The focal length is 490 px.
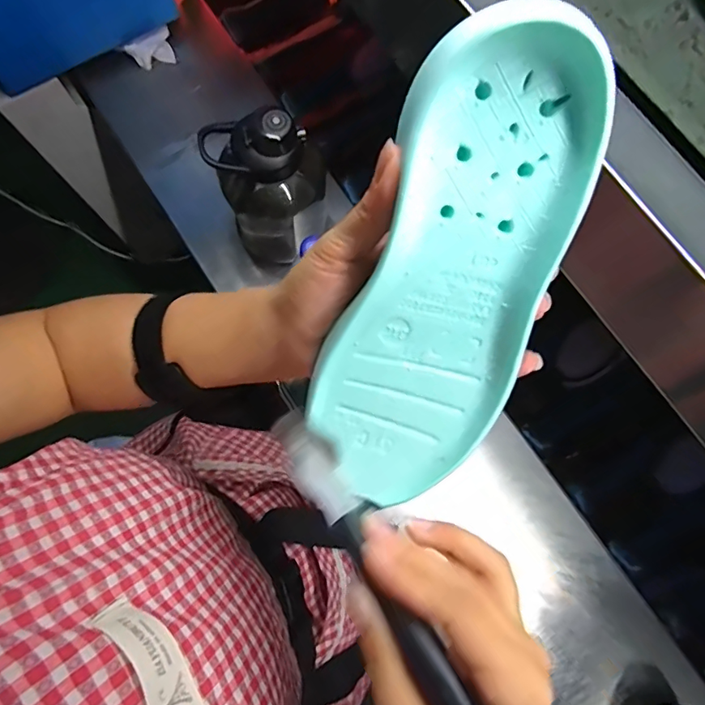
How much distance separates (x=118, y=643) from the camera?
19.7 cm

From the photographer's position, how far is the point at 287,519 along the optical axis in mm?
425

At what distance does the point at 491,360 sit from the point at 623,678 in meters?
0.622

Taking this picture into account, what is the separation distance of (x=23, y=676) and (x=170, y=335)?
159 millimetres

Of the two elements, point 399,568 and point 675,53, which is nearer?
point 399,568

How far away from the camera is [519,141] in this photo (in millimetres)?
183

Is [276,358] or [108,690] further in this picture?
[276,358]

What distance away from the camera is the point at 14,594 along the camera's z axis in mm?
181

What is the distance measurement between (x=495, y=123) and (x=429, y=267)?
0.059m

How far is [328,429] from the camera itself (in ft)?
0.800

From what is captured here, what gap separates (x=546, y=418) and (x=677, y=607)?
310mm

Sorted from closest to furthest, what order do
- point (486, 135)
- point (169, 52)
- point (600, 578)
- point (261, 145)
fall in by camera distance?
point (486, 135)
point (261, 145)
point (600, 578)
point (169, 52)

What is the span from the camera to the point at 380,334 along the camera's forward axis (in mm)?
224

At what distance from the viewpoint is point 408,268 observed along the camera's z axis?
0.205 metres

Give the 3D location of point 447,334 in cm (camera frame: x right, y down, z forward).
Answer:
(4.3, -0.8, 22.2)

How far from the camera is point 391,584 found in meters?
0.191

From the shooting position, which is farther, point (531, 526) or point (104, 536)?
point (531, 526)

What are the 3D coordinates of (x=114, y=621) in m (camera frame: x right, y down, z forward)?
(-0.099, 0.112, 0.203)

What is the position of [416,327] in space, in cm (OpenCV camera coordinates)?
(2.9, -1.1, 22.2)

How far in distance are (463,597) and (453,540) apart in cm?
3.0

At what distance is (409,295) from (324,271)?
39 mm

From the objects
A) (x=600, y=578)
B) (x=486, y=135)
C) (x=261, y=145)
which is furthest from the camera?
(x=600, y=578)

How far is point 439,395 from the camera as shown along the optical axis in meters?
0.236
